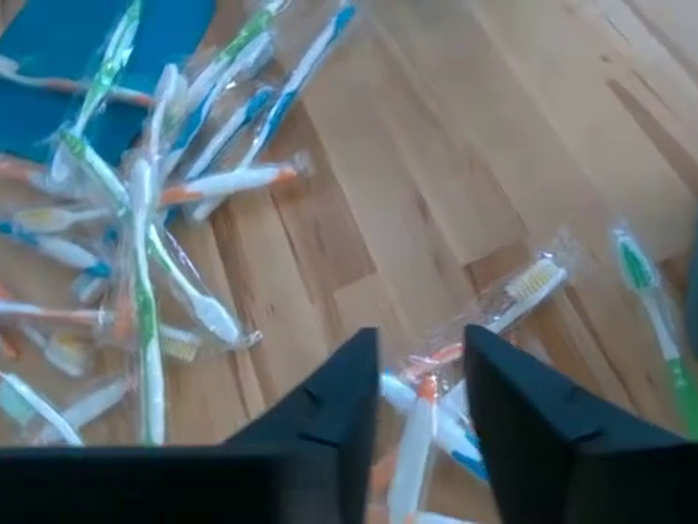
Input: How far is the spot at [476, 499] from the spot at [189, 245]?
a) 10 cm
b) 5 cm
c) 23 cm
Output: c
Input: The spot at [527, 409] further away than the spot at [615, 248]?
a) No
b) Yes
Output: a
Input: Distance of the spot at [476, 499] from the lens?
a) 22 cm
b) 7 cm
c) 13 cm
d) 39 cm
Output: a
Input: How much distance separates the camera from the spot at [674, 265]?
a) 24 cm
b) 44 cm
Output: a
